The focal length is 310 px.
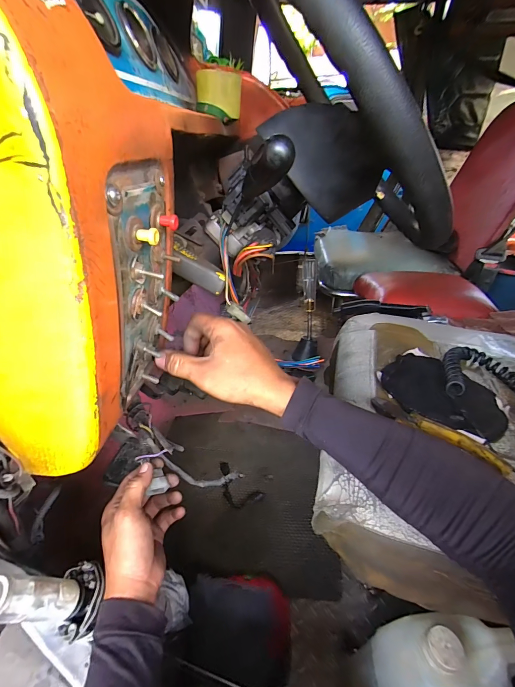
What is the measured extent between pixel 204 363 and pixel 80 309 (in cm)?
12.7

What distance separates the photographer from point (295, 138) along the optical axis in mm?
303

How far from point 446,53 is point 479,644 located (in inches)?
66.53

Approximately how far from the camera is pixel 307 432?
11.54 inches

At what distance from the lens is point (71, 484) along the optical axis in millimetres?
520

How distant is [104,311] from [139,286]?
0.176 ft

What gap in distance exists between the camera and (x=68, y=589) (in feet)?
0.968

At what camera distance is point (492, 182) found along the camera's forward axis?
101.9 cm

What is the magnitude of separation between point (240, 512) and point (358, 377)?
393mm

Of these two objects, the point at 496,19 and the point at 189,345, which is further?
the point at 496,19

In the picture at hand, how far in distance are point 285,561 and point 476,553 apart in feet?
1.427

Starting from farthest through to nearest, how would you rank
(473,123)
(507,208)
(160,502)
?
(473,123) > (507,208) > (160,502)

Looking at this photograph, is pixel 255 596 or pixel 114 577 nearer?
pixel 114 577

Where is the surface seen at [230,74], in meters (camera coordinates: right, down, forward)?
(-0.038, -0.381, 0.445)

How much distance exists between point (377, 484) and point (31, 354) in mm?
296

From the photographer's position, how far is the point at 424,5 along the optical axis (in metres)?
1.185

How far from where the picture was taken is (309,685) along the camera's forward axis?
0.445 meters

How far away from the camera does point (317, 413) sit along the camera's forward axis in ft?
0.952

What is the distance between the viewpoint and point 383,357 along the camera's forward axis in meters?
0.535

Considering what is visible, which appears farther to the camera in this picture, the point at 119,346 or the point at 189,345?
the point at 189,345

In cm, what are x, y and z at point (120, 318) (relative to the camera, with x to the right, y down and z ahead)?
(-11.0, -2.0, 25.2)

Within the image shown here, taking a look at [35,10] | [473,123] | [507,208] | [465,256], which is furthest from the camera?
[473,123]

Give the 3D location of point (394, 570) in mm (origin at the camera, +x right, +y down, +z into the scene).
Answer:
(137, 228, 316)
